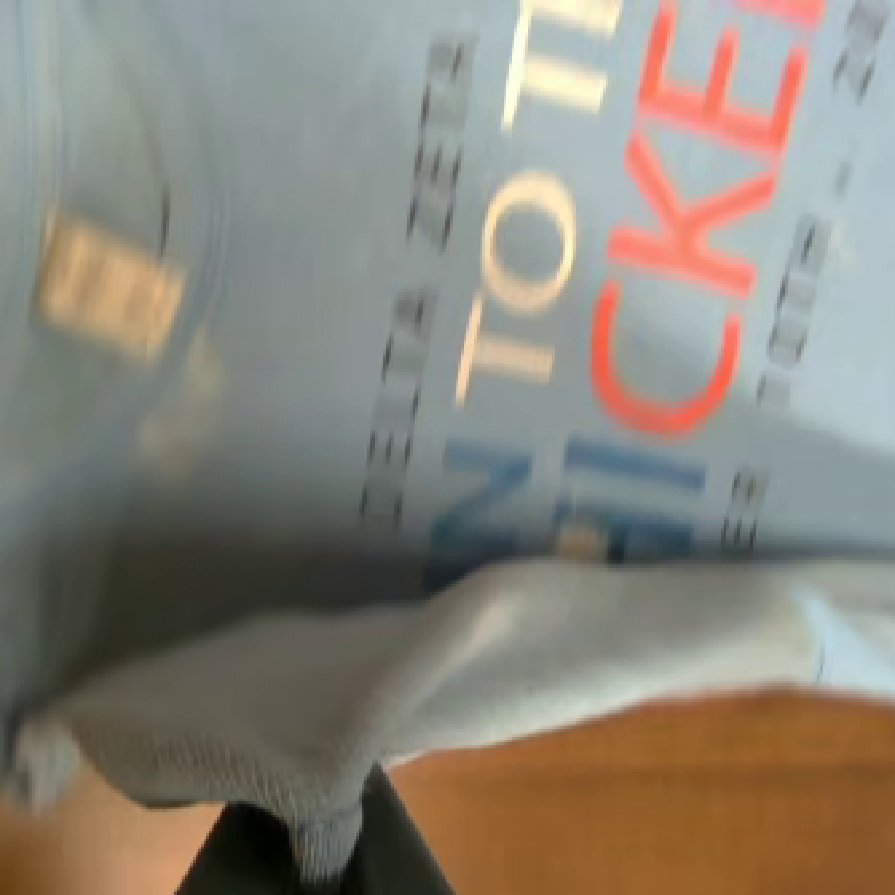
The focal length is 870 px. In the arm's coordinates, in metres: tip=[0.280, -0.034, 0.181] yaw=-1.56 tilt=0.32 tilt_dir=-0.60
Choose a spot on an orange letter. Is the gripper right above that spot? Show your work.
Orange letter: pixel (673, 419)
Going straight down, the gripper lands at: (208, 476)
Error right in the image ≈ 0.160 m
Error up in the image ≈ 0.016 m
Image right, in the arm's axes = (cos(yaw), sin(yaw)) = (cos(-1.56), sin(-1.56)) = (0.011, -1.000)
Image up, in the arm's axes = (-sin(yaw), cos(yaw)) = (1.000, 0.011)
Move = error right * image right + error up * image up = 0.160 * (0.011, -1.000) + 0.016 * (1.000, 0.011) = (0.018, -0.160) m
New position = tip + move = (0.280, -0.034) + (0.018, -0.160) = (0.298, -0.194) m
Length of the move = sqrt(0.018^2 + (-0.160)^2) = 0.161 m
Lined up (within 0.02 m)? 0.161 >= 0.02, so no
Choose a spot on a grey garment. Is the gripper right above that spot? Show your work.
Grey garment: pixel (454, 389)
Going straight down, the gripper lands at: (208, 476)
Error right in the image ≈ 0.080 m
Error up in the image ≈ 0.027 m
Image right, in the arm's axes = (cos(yaw), sin(yaw)) = (cos(-1.56), sin(-1.56)) = (0.011, -1.000)
Image up, in the arm's axes = (-sin(yaw), cos(yaw)) = (1.000, 0.011)
Move = error right * image right + error up * image up = 0.080 * (0.011, -1.000) + 0.027 * (1.000, 0.011) = (0.028, -0.080) m
New position = tip + move = (0.280, -0.034) + (0.028, -0.080) = (0.308, -0.114) m
Length of the move = sqrt(0.028^2 + (-0.080)^2) = 0.085 m
Lined up (within 0.02 m)? 0.085 >= 0.02, so no
